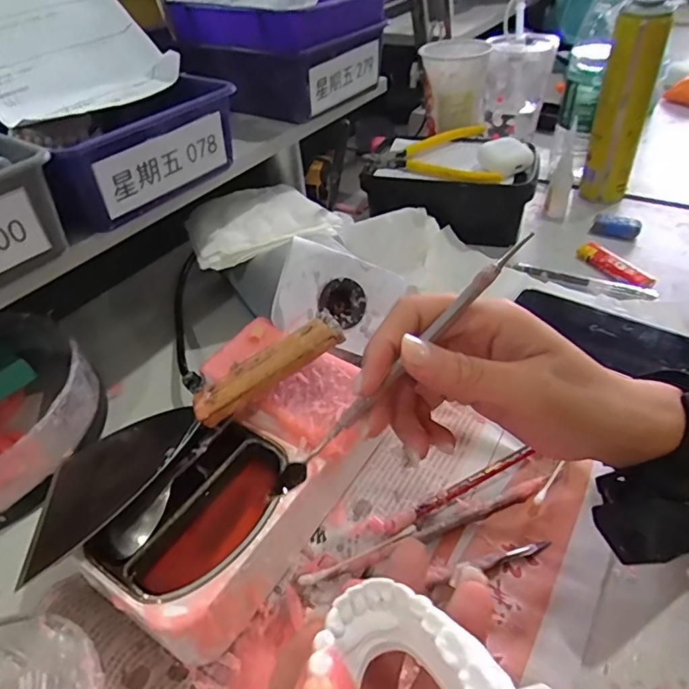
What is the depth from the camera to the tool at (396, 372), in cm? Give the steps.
Edge pixels: (534, 232), (272, 495)
Physical size parallel to the image plane ≈ 16.7 cm
Size in the image = √((534 − 272)² + (495 − 232)²) = 371 px
Focal length ≈ 520 px
Distance from the camera = focal length × physical size ÷ size in the image = 520 × 16.7 ÷ 371 = 23.4 cm
